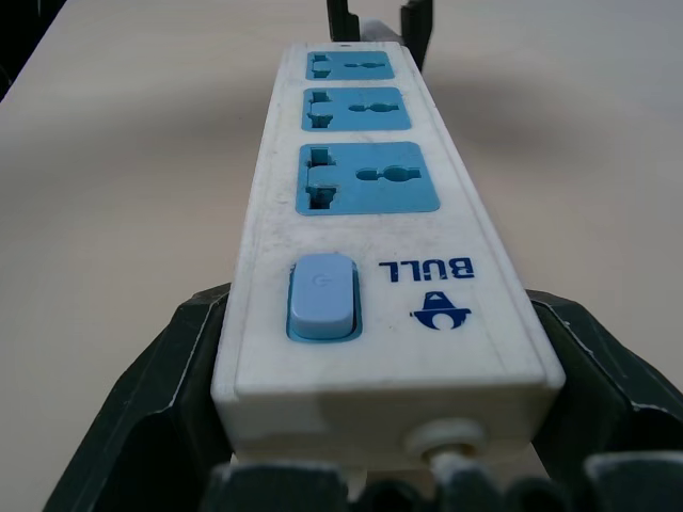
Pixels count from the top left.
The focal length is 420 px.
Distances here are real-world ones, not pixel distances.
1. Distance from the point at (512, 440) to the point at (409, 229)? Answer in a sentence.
The distance separating the point at (409, 229) and the point at (512, 440) is roughly 4.2 cm.
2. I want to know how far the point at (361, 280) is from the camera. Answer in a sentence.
Relative to the camera, the point at (361, 280) sits at a depth of 7.5 cm.
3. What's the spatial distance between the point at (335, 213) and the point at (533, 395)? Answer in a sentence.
Taking depth into account, the point at (335, 213) and the point at (533, 395) are 5.0 cm apart.
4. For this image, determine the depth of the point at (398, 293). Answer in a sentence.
The distance between the camera and the point at (398, 293) comes out to 7.3 cm.
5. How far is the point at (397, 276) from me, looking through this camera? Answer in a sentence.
The camera depth at the point at (397, 276) is 7.5 cm.
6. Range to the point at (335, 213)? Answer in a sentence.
Relative to the camera, the point at (335, 213) sits at a depth of 8.9 cm.
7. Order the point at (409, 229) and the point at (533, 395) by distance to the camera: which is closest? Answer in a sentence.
Comparing the point at (409, 229) with the point at (533, 395), the nearer to the camera is the point at (533, 395).
